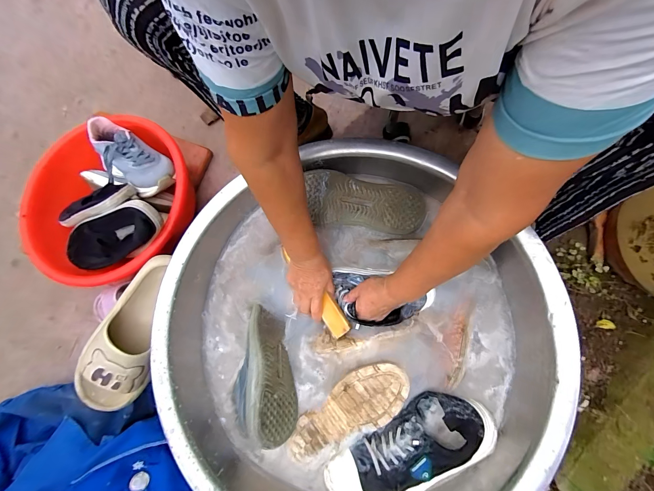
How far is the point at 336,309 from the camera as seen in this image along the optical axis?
1.755 ft

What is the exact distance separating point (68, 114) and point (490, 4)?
111.5cm

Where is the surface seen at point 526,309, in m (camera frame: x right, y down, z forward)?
(0.320, 0.103, 0.457)

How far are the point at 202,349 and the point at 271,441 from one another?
0.693 feet

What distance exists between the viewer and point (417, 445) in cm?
45.4

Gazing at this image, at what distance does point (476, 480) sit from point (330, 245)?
0.434 metres

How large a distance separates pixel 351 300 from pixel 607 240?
1.647 feet

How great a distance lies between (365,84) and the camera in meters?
0.267

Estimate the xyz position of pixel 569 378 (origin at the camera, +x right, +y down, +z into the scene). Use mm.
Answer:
(333, 182, 392)

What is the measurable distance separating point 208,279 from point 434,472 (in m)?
0.505

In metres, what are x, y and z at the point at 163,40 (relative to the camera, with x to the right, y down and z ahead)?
(-0.179, -0.224, 0.312)

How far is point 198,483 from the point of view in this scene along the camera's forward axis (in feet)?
1.401

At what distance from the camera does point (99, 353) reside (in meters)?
0.469

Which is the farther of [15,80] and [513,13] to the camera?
[15,80]

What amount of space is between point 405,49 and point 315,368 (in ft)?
1.590

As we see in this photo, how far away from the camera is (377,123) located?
679 millimetres

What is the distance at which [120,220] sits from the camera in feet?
1.769

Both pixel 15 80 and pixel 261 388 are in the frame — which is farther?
pixel 15 80

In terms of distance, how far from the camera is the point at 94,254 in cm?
60.0

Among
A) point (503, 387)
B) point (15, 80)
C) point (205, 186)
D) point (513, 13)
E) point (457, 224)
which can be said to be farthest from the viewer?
point (15, 80)

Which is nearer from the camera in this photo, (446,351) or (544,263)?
(544,263)

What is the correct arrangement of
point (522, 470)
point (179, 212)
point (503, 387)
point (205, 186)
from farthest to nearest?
1. point (205, 186)
2. point (179, 212)
3. point (503, 387)
4. point (522, 470)

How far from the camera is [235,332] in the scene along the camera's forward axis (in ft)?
1.809
